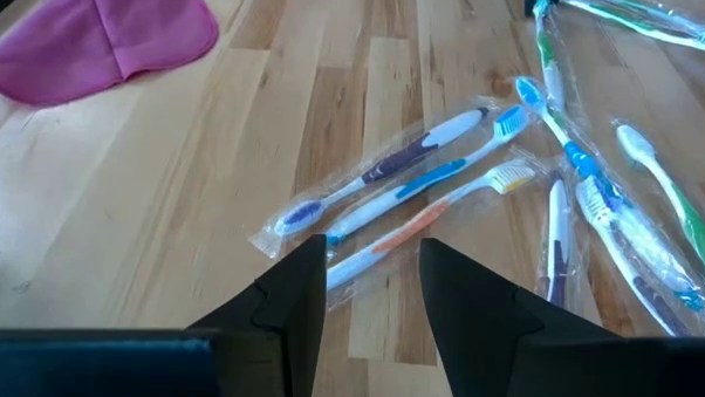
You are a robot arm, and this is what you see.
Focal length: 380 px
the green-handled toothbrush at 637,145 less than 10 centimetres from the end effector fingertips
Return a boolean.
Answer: false
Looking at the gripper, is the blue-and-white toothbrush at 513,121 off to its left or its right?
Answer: My answer: right.
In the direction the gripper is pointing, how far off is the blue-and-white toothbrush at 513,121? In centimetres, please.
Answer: Estimated 18.5 centimetres.
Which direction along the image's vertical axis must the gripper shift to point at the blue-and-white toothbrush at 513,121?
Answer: That's a move up.
